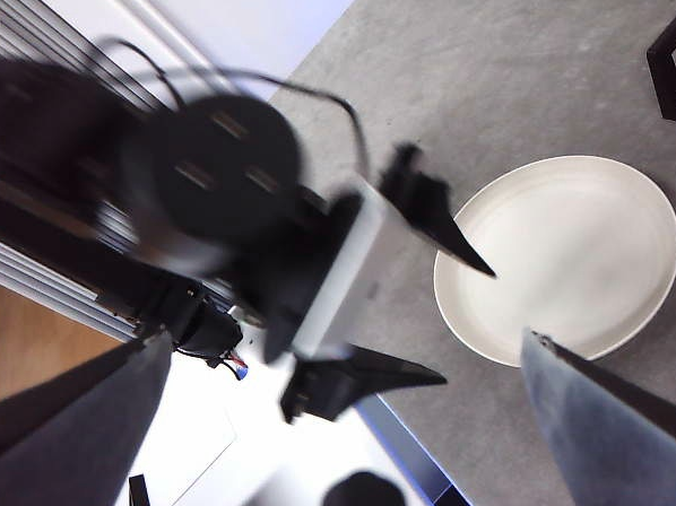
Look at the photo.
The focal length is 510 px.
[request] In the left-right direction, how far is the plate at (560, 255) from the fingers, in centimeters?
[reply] right by 17.4
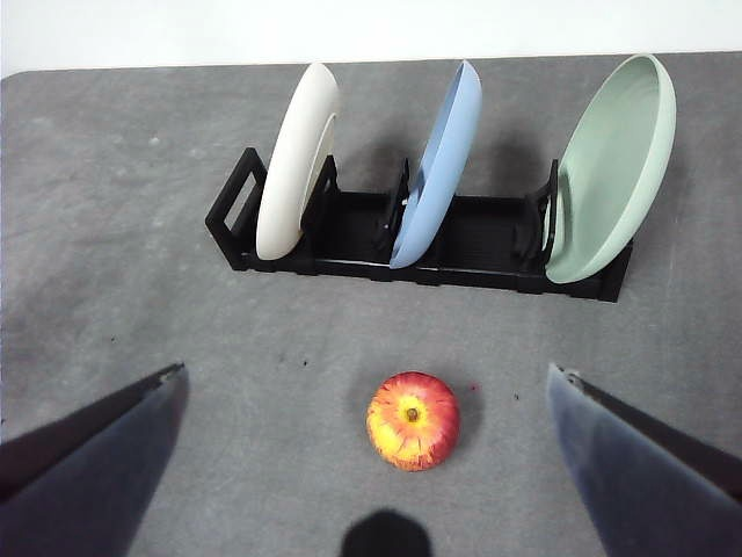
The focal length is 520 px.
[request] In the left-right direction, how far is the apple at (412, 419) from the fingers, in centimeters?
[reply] right by 2.4
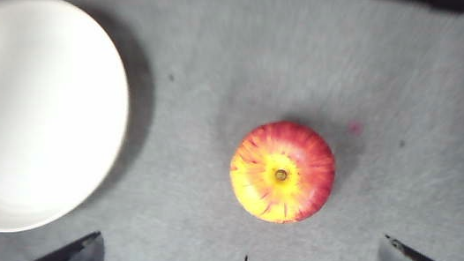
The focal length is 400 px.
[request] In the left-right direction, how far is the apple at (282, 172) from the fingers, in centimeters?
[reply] right by 2.2
